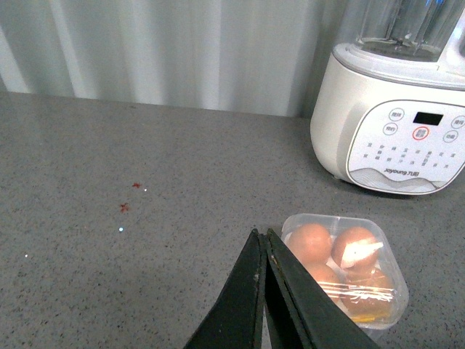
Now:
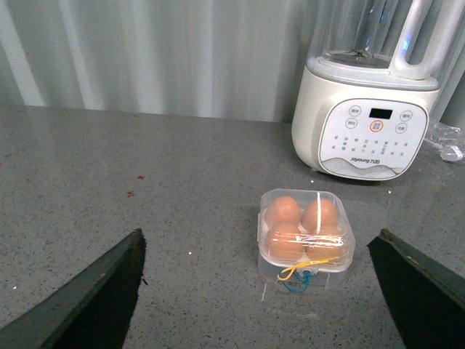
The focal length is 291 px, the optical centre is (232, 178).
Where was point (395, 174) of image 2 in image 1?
[435, 188]
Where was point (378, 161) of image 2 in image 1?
[416, 174]
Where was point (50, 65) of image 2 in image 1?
[34, 46]
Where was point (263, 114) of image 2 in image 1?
[275, 107]
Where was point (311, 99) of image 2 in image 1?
[340, 97]
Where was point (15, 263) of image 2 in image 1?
out of view
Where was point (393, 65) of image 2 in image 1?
[444, 58]
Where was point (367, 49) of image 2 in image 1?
[408, 36]
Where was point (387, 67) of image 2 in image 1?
[435, 60]
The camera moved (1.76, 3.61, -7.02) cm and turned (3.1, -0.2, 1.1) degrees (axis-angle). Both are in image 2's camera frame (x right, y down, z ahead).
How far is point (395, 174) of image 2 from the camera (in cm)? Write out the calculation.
In image 1: (435, 188)
Lens distortion: small
Without the rotation = (435, 188) rotated by (-3.1, 0.2, -1.1) degrees = (437, 200)
Disparity in x = 437 - 395 = 42 px
Pixels from centre = 437 - 232 = 205 px
Depth = (focal length * move right - pixels from centre * move ahead) / disparity = (291 * 1.76 - 205 * (-7.02)) / 42 = (512.16 - (-1439.1)) / 42 = 1951.26 / 42 = 46.5 cm
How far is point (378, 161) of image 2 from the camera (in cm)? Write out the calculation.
In image 1: (416, 174)
Lens distortion: small
Without the rotation = (416, 174) rotated by (-3.1, 0.2, -1.1) degrees = (418, 186)
Disparity in x = 418 - 378 = 40 px
Pixels from centre = 418 - 232 = 186 px
Depth = (focal length * move right - pixels from centre * move ahead) / disparity = (291 * 1.76 - 186 * (-7.02)) / 40 = (512.16 - (-1305.72)) / 40 = 1817.88 / 40 = 45.4 cm
